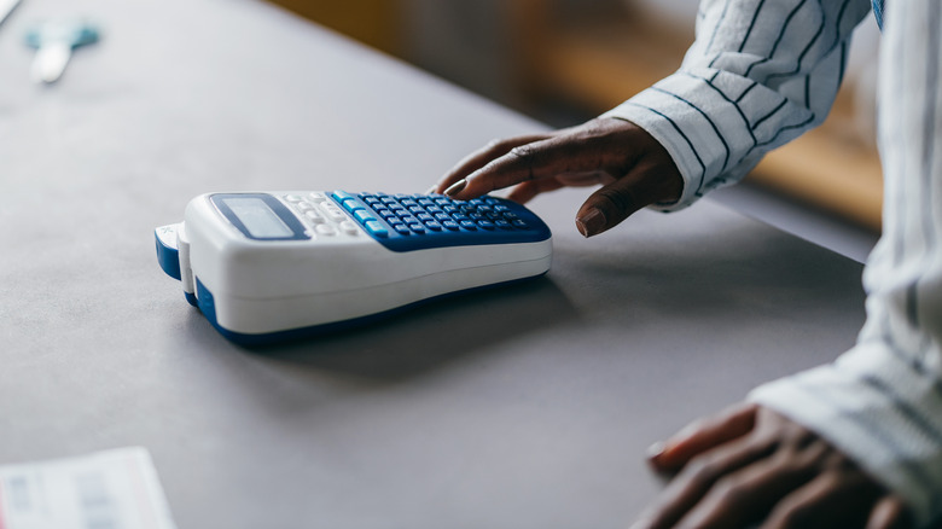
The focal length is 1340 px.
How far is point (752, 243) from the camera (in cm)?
74.5
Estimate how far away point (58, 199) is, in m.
0.779
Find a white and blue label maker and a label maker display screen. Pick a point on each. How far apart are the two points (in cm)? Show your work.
White and blue label maker: at (339, 256), depth ~ 62.9 cm
Label maker display screen: at (260, 216), depth ~ 64.0 cm
Difference in the image plane ~ 4.4 cm
Depth difference = 64.0 - 62.9 = 1.1 cm
Distance = sqrt(difference in the image plane**2 + depth difference**2) = sqrt(4.4**2 + 1.1**2) = 4.5 cm
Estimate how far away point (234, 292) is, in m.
0.615
